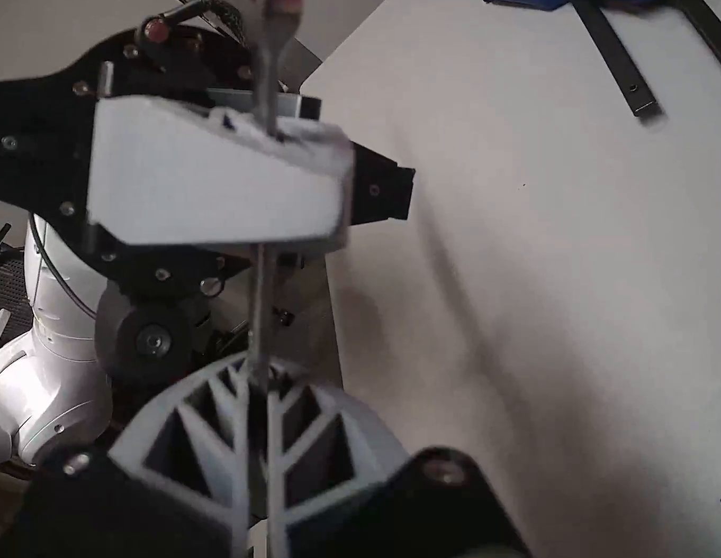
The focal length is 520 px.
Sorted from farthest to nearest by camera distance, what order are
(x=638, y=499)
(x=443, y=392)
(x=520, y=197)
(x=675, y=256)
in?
(x=520, y=197)
(x=443, y=392)
(x=675, y=256)
(x=638, y=499)

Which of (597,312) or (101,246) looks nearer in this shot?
(101,246)

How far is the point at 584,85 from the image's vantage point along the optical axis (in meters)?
0.308

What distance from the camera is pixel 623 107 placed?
0.916 ft

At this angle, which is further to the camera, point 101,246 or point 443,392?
point 443,392

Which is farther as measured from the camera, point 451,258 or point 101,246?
point 451,258

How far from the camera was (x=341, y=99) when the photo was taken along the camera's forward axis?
0.549 meters

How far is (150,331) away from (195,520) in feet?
0.327

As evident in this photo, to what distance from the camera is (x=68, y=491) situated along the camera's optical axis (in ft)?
0.217

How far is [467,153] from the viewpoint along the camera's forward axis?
1.163 ft

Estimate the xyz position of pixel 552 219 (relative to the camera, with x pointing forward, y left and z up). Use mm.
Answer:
(281, -101, 30)

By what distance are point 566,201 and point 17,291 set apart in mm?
1462

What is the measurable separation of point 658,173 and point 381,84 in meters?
0.308

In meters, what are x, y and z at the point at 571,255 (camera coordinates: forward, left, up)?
(0.263, -0.104, 0.011)

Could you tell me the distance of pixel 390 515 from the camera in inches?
2.79

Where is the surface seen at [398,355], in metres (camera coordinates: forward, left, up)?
(0.310, -0.023, -0.045)

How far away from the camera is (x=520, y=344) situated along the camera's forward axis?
260 mm

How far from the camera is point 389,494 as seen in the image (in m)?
0.075

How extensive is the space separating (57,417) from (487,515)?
15.30 inches

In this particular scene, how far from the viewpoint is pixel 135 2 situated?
185.5cm

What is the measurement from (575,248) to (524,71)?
15.6 centimetres

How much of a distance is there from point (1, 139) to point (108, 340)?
0.249 feet

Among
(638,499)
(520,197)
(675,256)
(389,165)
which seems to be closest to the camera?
(389,165)
